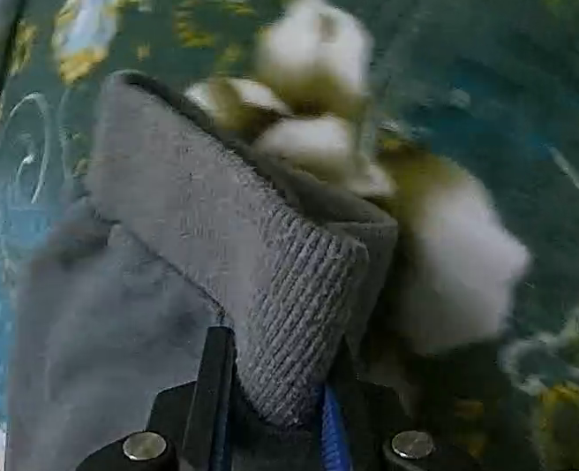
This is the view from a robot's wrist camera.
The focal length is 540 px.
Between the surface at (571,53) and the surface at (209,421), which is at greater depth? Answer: the surface at (571,53)
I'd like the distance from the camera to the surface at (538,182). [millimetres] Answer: 126 mm
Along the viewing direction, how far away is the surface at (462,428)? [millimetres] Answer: 138 mm
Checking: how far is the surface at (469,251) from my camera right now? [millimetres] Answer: 139 mm
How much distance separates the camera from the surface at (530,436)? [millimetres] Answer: 126 mm
